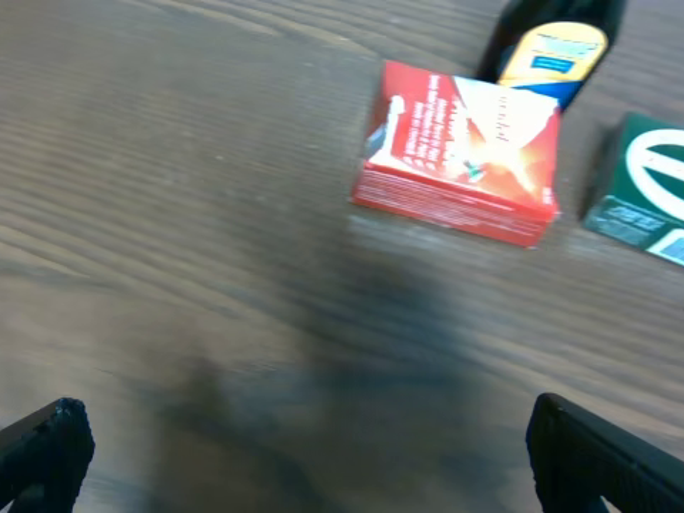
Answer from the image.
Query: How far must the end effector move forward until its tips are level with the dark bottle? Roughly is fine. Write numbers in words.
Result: fifteen centimetres
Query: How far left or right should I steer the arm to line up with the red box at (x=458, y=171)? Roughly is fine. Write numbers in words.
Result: right: seven centimetres
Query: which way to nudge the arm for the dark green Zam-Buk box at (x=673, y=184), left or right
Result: right
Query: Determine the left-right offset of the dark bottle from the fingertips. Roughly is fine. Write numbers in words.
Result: right: eleven centimetres
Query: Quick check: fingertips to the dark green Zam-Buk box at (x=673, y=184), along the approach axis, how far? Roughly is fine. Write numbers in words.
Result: thirteen centimetres
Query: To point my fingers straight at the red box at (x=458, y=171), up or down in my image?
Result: up
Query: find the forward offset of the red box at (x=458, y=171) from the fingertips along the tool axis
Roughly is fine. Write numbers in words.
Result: twelve centimetres
